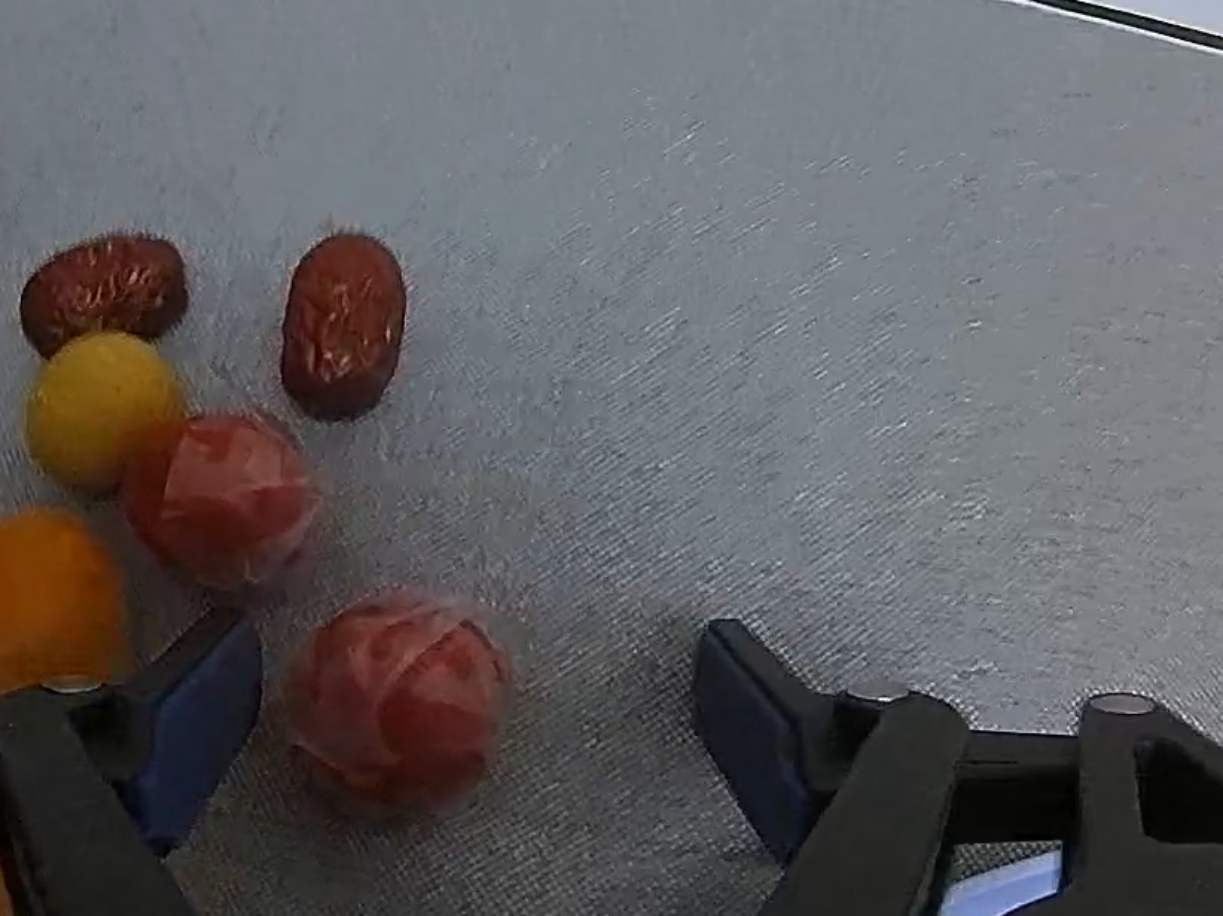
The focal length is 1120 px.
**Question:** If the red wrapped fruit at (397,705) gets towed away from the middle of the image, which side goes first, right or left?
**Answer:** left

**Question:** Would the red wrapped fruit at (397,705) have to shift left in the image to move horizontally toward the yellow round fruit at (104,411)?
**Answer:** yes

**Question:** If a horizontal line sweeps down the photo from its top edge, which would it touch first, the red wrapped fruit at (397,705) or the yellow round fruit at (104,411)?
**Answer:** the yellow round fruit

